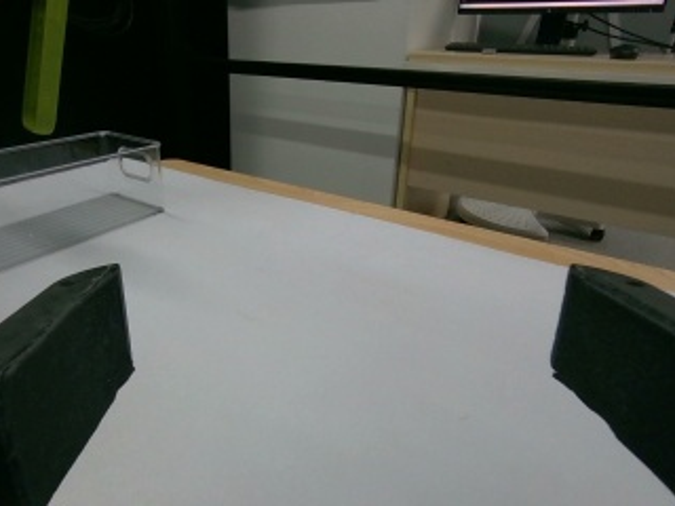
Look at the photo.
(1) What's the distance between the tray at [11, 161] and the case at [45, 64], in metres?
Solution: 0.125 m
(2) Distance to the spot at [604, 190] exceeds distance to the spot at [334, 439] by how much, in metres?
Solution: 1.090 m
(3) I want to know how far the spot at [142, 275] is from the spot at [174, 60]. Answer in metres.
Solution: 1.193 m
(4) For this image, determine the depth of the case at [45, 64]. Answer in metres.
Solution: 0.335 m
(5) Say which is more distant from the camera: the tray at [11, 161] or the spot at [203, 302].
Solution: The tray at [11, 161]
